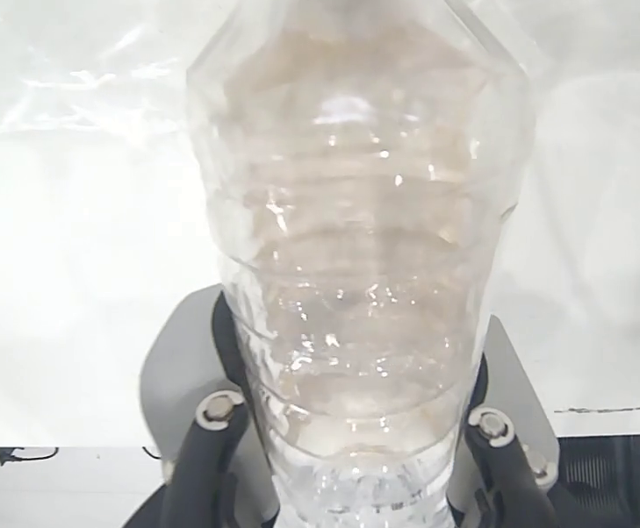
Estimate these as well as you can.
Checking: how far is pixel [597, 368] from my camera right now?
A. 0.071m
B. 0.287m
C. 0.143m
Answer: C
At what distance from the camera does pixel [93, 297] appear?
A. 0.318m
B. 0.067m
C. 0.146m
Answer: C
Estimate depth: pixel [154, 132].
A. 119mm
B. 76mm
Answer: A
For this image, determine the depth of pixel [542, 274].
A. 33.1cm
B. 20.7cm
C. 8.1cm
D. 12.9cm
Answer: D
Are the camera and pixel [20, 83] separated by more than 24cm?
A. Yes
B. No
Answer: B
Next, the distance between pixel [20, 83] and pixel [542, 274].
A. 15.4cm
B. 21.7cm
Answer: A
